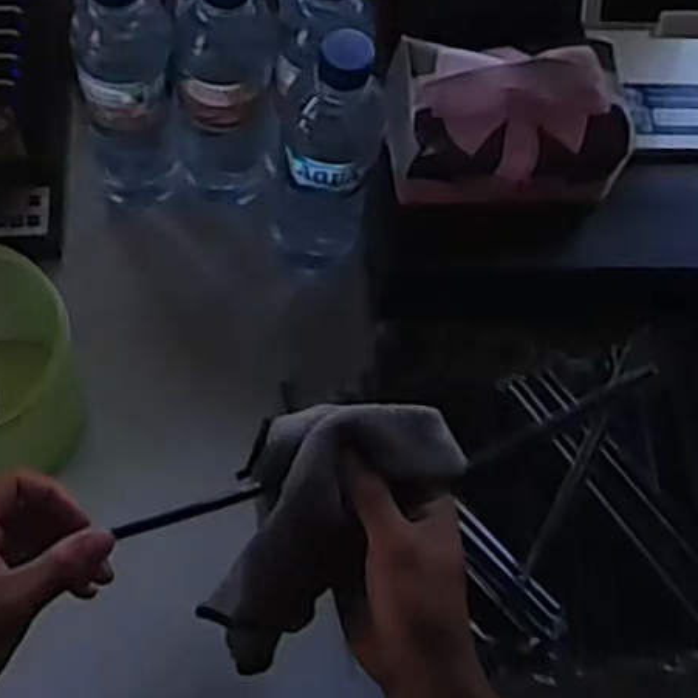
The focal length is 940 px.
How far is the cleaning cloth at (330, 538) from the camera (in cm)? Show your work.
Edge pixels: (206, 619), (422, 405)
Real size ≈ 16.5 cm
Size in the image = sqrt((422 - 206)^2 + (619 - 405)^2) = 304 px
Distance = focal length * real size / size in the image = 940 * 16.5 / 304 = 51.0 cm
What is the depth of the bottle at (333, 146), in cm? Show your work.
Edge pixels: (338, 29), (320, 264)
Real size ≈ 15.7 cm
Size in the image = sqrt((338 - 320)^2 + (264 - 29)^2) = 236 px
Distance = focal length * real size / size in the image = 940 * 15.7 / 236 = 62.5 cm
